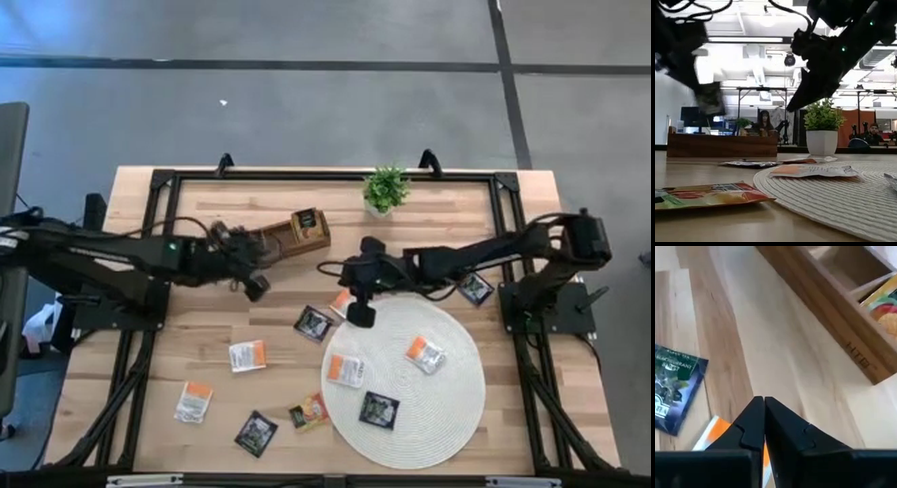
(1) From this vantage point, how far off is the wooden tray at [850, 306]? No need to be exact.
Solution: Looks like 215 millimeters.
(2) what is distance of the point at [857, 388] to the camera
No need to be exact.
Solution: I'd say 230 millimeters.
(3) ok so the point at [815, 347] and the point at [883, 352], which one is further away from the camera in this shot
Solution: I'd go with the point at [815, 347].
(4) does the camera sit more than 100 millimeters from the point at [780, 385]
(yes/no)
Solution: yes
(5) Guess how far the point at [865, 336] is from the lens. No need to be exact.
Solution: 217 millimeters from the camera.
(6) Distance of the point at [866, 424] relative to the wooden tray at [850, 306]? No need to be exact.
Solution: It's about 111 millimeters.
